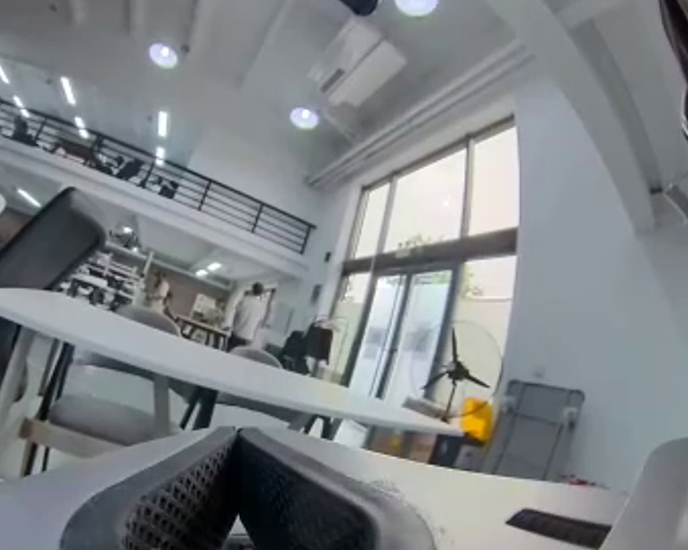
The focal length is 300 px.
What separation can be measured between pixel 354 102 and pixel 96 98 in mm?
4942

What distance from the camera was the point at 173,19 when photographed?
3996 millimetres

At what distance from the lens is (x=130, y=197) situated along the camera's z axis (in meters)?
4.57

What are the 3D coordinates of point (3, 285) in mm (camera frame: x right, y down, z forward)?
(-590, 18, 320)

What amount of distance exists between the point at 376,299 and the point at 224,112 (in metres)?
4.60

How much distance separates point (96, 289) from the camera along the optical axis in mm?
3850

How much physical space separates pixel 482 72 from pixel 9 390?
5.34m

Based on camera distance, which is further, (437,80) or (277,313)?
(277,313)

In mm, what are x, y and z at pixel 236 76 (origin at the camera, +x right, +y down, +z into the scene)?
(-1818, -3947, 5151)

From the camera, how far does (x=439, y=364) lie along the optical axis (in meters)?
3.80

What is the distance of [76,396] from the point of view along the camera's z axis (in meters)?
0.65

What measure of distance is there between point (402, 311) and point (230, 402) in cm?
379.3

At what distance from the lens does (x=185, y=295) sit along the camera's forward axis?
17.628 feet

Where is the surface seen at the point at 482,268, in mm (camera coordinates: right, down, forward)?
(1694, -73, 3921)

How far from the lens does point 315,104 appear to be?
5.65 m

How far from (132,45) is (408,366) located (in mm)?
7162

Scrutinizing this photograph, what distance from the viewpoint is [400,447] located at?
2767 mm

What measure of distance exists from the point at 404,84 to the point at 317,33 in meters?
1.65

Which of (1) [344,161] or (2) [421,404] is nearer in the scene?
(2) [421,404]

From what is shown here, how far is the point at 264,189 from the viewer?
20.344 feet
